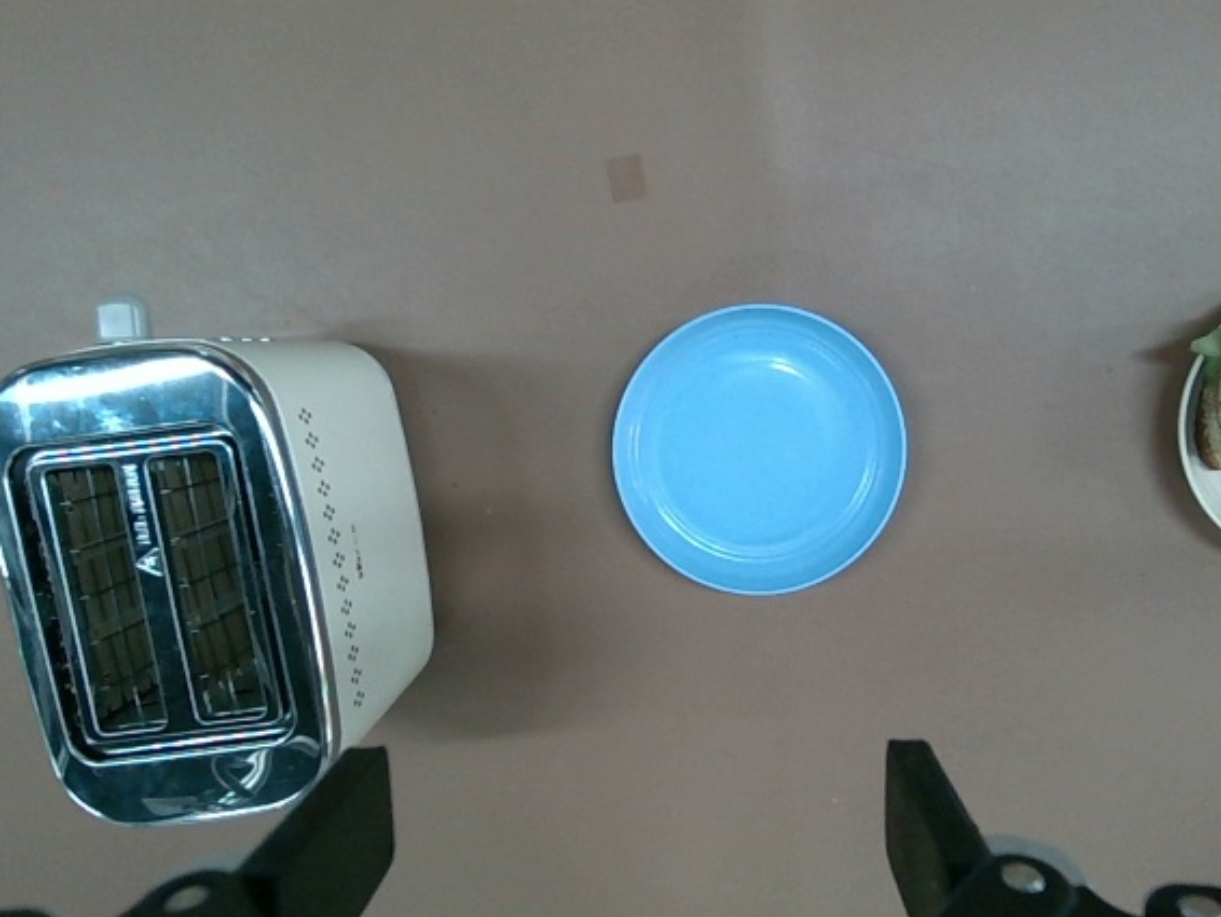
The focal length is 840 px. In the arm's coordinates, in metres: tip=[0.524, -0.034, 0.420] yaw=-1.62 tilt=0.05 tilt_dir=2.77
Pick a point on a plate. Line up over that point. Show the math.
Plate: at (760, 426)
Spot straight below the gripper: (693, 451)
Offset right in the picture: about 0.047 m
Offset up in the picture: about 0.016 m
Picture right, in the arm's axes = (cos(yaw), sin(yaw)) = (cos(-1.62), sin(-1.62)) = (-0.049, -0.999)
Picture up, in the arm's axes = (-sin(yaw), cos(yaw)) = (0.999, -0.049)
Move = offset right * picture right + offset up * picture up = 0.047 * (-0.049, -0.999) + 0.016 * (0.999, -0.049) = (0.014, -0.048) m
Target = tip + move = (0.524, -0.034) + (0.014, -0.048) = (0.538, -0.082) m
Length of the move = sqrt(0.014^2 + (-0.048)^2) = 0.050 m
Already lined up (within 0.02 m)? 0.050 >= 0.02, so no
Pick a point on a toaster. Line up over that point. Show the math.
Toaster: at (212, 555)
Spot straight below the gripper: (693, 451)
Offset right in the picture: about -0.250 m
Offset up in the picture: about -0.029 m
Picture right, in the arm's axes = (cos(yaw), sin(yaw)) = (cos(-1.62), sin(-1.62)) = (-0.049, -0.999)
Picture up, in the arm's axes = (-sin(yaw), cos(yaw)) = (0.999, -0.049)
Move = offset right * picture right + offset up * picture up = -0.250 * (-0.049, -0.999) + (-0.029) * (0.999, -0.049) = (-0.017, 0.251) m
Target = tip + move = (0.524, -0.034) + (-0.017, 0.251) = (0.507, 0.217) m
Length of the move = sqrt((-0.017)^2 + 0.251^2) = 0.252 m
Already lined up (within 0.02 m)? 0.252 >= 0.02, so no
